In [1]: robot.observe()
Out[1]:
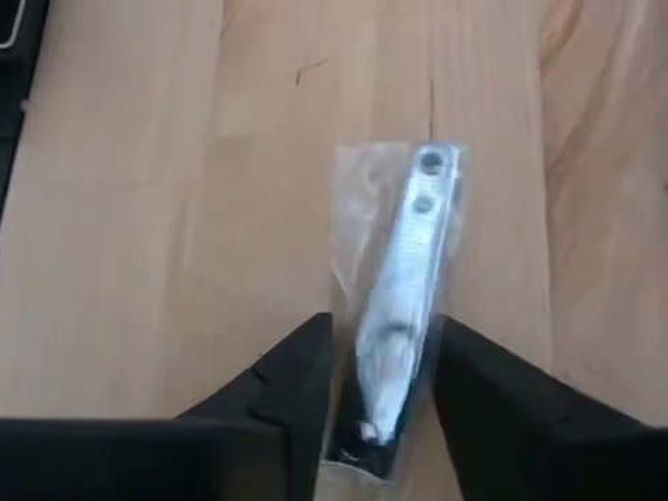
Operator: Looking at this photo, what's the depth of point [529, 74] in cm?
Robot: 11.3 centimetres.
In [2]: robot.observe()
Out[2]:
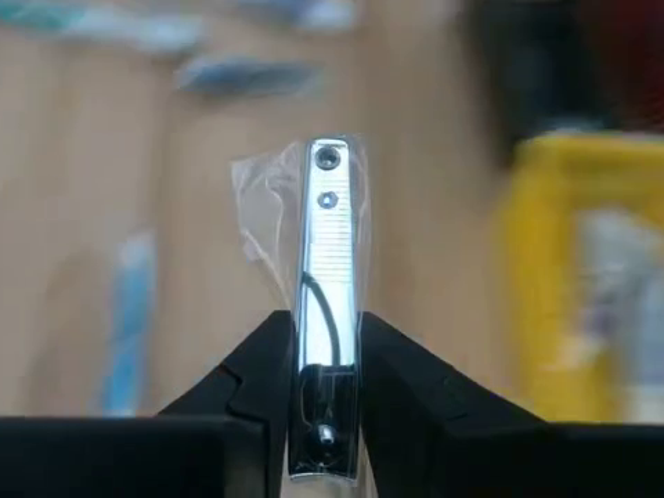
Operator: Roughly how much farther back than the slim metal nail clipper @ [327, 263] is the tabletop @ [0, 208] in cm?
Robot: 11.2 centimetres.
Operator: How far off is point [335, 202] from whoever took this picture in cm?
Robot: 10.4 centimetres.
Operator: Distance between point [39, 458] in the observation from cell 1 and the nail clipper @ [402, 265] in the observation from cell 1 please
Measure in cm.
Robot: 7.4 centimetres.
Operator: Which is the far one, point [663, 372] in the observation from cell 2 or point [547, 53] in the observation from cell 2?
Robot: Point [547, 53] in the observation from cell 2.
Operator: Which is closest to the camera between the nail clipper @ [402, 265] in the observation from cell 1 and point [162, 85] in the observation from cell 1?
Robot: The nail clipper @ [402, 265] in the observation from cell 1.
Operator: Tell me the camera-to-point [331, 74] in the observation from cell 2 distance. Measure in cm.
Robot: 27.9 centimetres.
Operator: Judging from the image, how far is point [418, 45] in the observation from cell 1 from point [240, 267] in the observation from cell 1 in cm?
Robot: 7.3 centimetres.
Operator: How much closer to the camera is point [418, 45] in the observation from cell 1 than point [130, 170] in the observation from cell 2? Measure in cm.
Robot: 11.7 centimetres.
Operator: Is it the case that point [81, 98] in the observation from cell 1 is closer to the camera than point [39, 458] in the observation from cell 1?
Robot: No.
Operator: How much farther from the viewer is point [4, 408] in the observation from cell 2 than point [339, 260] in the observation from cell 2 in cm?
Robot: 8.4 centimetres.
